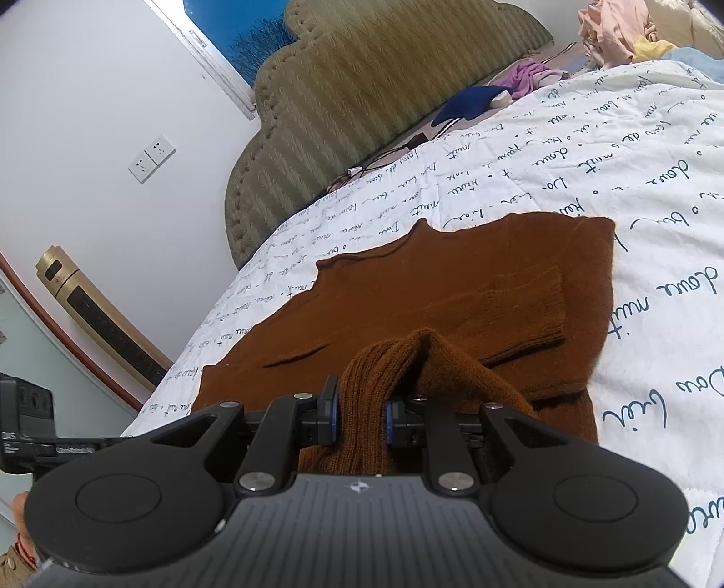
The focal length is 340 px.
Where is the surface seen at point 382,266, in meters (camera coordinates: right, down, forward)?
(0.022, -0.029, 0.365)

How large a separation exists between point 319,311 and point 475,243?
0.597 feet

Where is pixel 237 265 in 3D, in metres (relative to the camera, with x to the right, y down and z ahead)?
(-0.446, -0.105, 1.150)

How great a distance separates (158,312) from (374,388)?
125.0 cm

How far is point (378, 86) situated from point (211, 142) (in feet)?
2.178

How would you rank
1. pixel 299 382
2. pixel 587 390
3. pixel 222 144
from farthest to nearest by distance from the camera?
1. pixel 222 144
2. pixel 299 382
3. pixel 587 390

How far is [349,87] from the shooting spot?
3.608 feet

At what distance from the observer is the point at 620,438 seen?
0.375 feet

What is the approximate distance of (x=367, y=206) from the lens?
555 millimetres

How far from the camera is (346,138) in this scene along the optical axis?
1.150 m

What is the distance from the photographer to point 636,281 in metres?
0.162

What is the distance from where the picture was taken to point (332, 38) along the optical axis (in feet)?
3.350

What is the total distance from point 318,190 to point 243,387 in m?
0.948

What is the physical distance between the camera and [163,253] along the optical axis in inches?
41.85

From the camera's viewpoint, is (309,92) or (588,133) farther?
(309,92)

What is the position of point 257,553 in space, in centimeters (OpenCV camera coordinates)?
(-1.5, 3.8, 3.7)

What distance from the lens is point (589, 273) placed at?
0.176 metres

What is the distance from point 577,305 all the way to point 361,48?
1.329m

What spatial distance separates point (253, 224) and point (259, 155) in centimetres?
24.5

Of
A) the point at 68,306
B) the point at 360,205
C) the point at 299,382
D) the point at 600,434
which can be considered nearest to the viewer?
the point at 600,434

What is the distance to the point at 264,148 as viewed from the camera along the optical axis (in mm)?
1063
